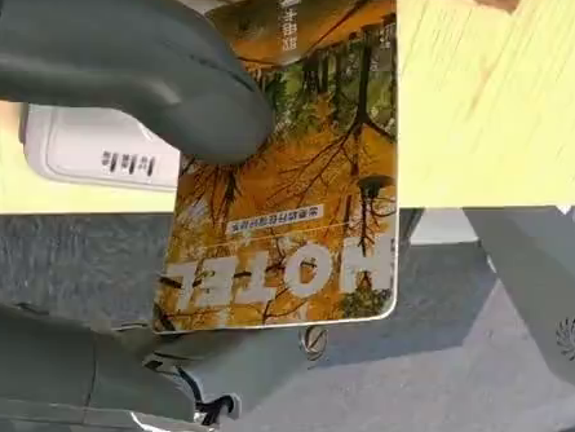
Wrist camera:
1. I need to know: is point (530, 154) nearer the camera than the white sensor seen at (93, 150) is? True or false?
false
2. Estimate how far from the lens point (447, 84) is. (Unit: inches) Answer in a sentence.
The depth of point (447, 84) is 12.2 inches.
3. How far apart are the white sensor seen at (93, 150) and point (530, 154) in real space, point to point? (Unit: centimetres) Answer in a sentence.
The segment joining the white sensor seen at (93, 150) and point (530, 154) has a length of 29.1 centimetres.
